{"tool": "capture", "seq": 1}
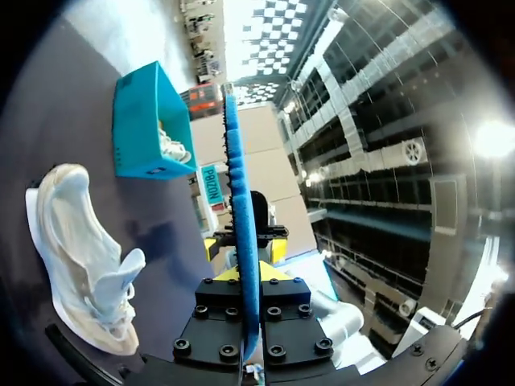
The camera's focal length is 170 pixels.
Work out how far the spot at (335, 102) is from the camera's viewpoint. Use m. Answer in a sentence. The estimated depth of the spot at (335, 102) from the camera is 4.88 m.
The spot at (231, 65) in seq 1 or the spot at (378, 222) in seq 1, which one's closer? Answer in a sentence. Comparing the spot at (378, 222) in seq 1 with the spot at (231, 65) in seq 1, the nearer to the camera is the spot at (378, 222) in seq 1.
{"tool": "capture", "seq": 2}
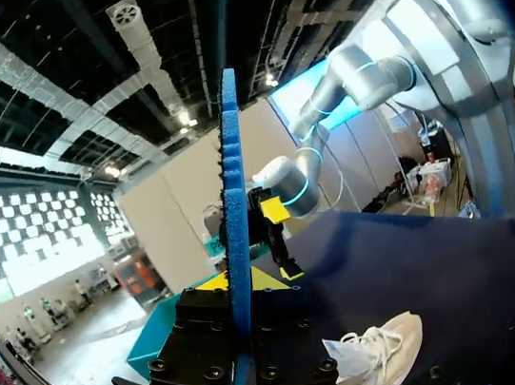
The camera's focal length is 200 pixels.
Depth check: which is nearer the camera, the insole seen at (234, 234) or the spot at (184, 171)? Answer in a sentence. Between the insole seen at (234, 234) and the spot at (184, 171), the lens is nearest to the insole seen at (234, 234).
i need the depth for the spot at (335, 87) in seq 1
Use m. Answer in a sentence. The spot at (335, 87) in seq 1 is at a depth of 4.56 m.
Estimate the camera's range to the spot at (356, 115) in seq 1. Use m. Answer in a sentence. The spot at (356, 115) in seq 1 sits 4.51 m from the camera.
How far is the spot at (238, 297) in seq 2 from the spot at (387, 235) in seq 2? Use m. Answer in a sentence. The spot at (238, 297) in seq 2 and the spot at (387, 235) in seq 2 are 0.64 m apart.
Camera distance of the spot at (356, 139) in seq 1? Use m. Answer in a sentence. In camera coordinates, the spot at (356, 139) in seq 1 has a depth of 4.61 m.
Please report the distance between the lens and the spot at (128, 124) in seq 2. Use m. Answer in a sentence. The depth of the spot at (128, 124) in seq 2 is 5.32 m.
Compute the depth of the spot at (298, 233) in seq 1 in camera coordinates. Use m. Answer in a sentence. The scene depth at the spot at (298, 233) in seq 1 is 2.23 m.
